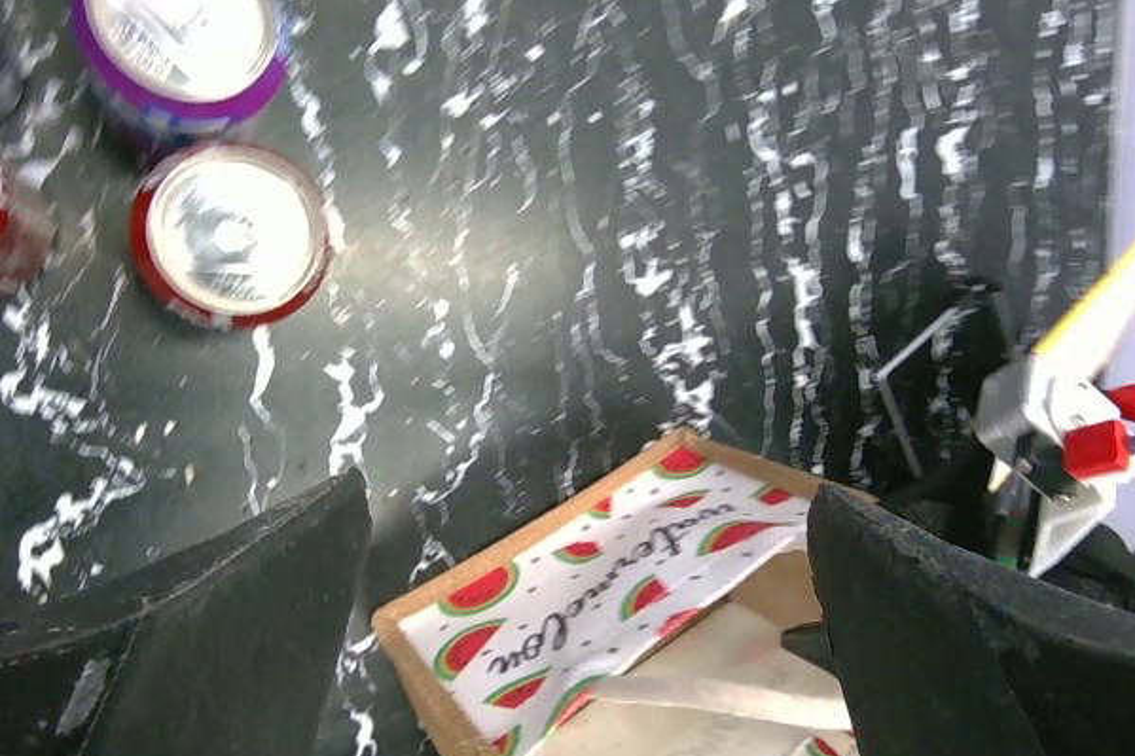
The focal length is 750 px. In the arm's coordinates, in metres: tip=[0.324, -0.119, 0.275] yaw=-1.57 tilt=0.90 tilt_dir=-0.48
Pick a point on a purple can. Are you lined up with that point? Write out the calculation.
Purple can: at (175, 12)
Spot straight below the gripper: (333, 383)
Error right in the picture ≈ -0.066 m
Error up in the picture ≈ 0.130 m
Picture right, in the arm's axes = (cos(yaw), sin(yaw)) = (cos(-1.57), sin(-1.57)) = (0.001, -1.000)
Picture up, in the arm's axes = (-sin(yaw), cos(yaw)) = (1.000, 0.001)
Move = error right · picture right + error up · picture up = -0.066 · (0.001, -1.000) + 0.130 · (1.000, 0.001) = (0.130, 0.066) m
Target = tip + move = (0.324, -0.119) + (0.130, 0.066) = (0.454, -0.053) m
Length of the move = √(0.130² + 0.066²) = 0.146 m
Lined up (within 0.02 m)? 0.146 ≥ 0.02, so no
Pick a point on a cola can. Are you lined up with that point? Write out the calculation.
Cola can: at (230, 234)
Spot straight below the gripper: (333, 383)
Error right in the picture ≈ -0.052 m
Error up in the picture ≈ 0.061 m
Picture right, in the arm's axes = (cos(yaw), sin(yaw)) = (cos(-1.57), sin(-1.57)) = (0.001, -1.000)
Picture up, in the arm's axes = (-sin(yaw), cos(yaw)) = (1.000, 0.001)
Move = error right · picture right + error up · picture up = -0.052 · (0.001, -1.000) + 0.061 · (1.000, 0.001) = (0.061, 0.052) m
Target = tip + move = (0.324, -0.119) + (0.061, 0.052) = (0.385, -0.067) m
Length of the move = √(0.061² + 0.052²) = 0.080 m
Lined up (within 0.02 m)? 0.080 ≥ 0.02, so no
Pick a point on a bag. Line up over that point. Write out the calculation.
Bag: at (667, 575)
Spot straight below the gripper: (333, 383)
Error right in the picture ≈ 0.125 m
Error up in the picture ≈ -0.085 m
Picture right, in the arm's axes = (cos(yaw), sin(yaw)) = (cos(-1.57), sin(-1.57)) = (0.001, -1.000)
Picture up, in the arm's axes = (-sin(yaw), cos(yaw)) = (1.000, 0.001)
Move = error right · picture right + error up · picture up = 0.125 · (0.001, -1.000) + (-0.085) · (1.000, 0.001) = (-0.085, -0.125) m
Target = tip + move = (0.324, -0.119) + (-0.085, -0.125) = (0.239, -0.244) m
Length of the move = √((-0.085)² + (-0.125)²) = 0.151 m
Lined up to begin with (within 0.02 m)? 0.151 ≥ 0.02, so no
